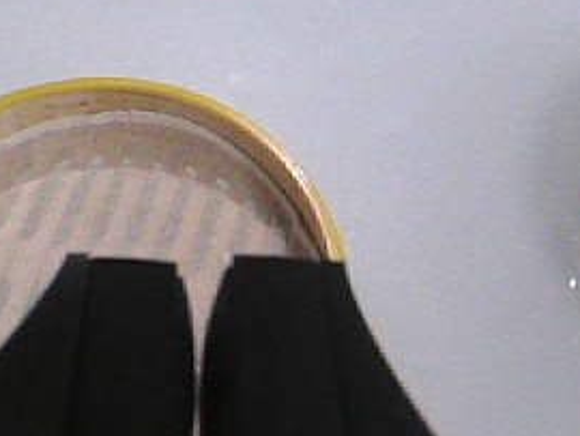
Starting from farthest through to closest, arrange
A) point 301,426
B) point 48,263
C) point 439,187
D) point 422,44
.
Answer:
point 422,44
point 439,187
point 48,263
point 301,426

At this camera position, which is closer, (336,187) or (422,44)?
(336,187)

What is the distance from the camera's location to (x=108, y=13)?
586 millimetres

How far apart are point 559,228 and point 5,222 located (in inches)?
10.25

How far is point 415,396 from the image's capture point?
472mm

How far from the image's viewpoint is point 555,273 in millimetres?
501

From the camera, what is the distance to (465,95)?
55.5 centimetres

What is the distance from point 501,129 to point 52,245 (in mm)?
232

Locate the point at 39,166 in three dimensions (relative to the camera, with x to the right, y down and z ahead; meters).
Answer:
(-0.121, -0.024, 0.501)

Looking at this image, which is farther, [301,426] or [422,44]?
[422,44]

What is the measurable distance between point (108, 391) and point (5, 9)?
535mm

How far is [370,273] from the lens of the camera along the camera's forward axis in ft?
1.65

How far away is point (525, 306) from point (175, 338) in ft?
1.34

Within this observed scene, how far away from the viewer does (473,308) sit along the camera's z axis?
1.616 feet

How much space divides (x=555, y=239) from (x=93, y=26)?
0.889ft

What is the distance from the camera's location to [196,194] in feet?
1.62

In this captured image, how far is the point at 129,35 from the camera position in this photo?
57.8cm

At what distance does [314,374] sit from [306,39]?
1.617ft

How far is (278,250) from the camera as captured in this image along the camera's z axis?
1.564ft

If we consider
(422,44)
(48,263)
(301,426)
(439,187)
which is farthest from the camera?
(422,44)

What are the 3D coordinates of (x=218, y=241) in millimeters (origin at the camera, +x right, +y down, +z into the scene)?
(-33, 11, 483)

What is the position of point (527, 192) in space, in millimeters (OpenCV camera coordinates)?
(114, -13, 524)

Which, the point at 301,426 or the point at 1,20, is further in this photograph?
the point at 1,20
